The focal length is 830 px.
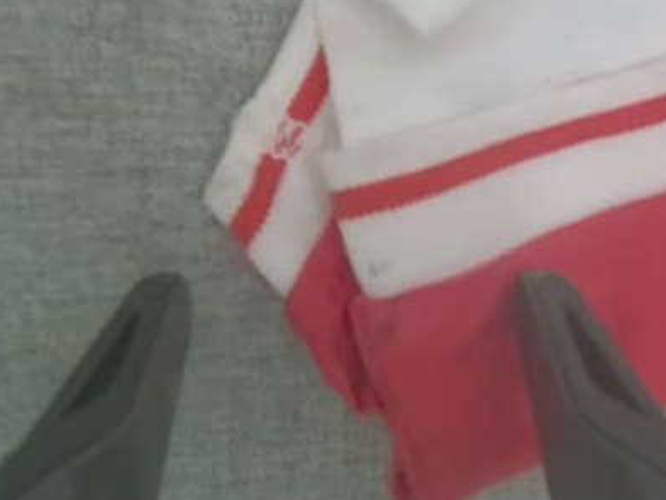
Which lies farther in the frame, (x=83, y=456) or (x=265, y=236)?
(x=265, y=236)

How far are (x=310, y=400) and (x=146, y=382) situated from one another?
40 mm

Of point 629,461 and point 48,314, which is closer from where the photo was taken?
point 629,461

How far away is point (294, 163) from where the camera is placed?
112 millimetres

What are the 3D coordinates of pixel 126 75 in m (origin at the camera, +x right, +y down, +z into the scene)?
(-0.026, -0.022, 0.108)

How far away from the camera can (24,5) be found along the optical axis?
104mm

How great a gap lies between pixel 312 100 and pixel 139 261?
3.1 cm

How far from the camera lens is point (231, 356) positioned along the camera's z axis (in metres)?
0.116

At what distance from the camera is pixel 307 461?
0.123 meters

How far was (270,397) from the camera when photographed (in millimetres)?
119

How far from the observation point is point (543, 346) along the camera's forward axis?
0.093m

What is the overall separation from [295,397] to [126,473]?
0.042 meters

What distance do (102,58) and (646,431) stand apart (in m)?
0.078

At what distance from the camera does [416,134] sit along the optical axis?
113mm

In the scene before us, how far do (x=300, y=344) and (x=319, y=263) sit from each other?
1.3cm

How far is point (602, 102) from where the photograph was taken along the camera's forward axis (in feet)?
0.388

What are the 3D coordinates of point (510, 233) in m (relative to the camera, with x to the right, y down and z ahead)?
(0.025, -0.003, 0.118)

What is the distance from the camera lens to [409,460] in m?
0.122

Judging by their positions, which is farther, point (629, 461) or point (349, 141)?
point (349, 141)

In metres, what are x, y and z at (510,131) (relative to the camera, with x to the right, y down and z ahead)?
(0.025, -0.017, 0.116)
